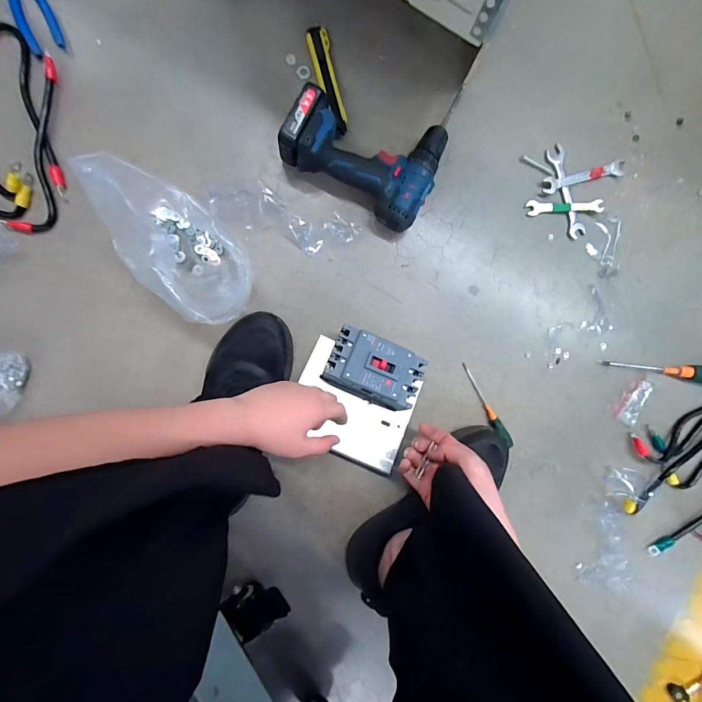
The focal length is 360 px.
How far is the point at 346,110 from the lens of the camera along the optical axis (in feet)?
1.784

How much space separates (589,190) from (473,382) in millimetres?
352

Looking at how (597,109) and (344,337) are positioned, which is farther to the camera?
(597,109)

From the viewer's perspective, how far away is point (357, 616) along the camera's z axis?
24.14 inches

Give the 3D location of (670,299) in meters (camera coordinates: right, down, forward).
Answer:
(0.524, -0.085, 0.595)

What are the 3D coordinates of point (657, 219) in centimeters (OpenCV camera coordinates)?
(48.9, -20.9, 58.0)

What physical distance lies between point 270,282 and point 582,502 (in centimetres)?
60.4

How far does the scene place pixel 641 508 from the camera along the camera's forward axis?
58.2 cm

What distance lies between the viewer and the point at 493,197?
564mm

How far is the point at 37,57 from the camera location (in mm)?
509

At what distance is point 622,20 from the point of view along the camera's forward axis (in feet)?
1.875

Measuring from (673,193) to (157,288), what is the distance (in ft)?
2.552

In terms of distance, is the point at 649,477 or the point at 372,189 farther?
the point at 649,477

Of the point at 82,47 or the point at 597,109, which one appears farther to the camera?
the point at 597,109

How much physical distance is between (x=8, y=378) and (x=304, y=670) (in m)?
0.618

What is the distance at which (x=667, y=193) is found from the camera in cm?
57.7

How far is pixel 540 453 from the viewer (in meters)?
0.577

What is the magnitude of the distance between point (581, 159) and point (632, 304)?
245 millimetres

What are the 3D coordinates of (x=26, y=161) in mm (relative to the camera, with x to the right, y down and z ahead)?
(-449, -262, 503)

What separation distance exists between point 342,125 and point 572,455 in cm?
62.4

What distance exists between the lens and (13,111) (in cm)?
50.0
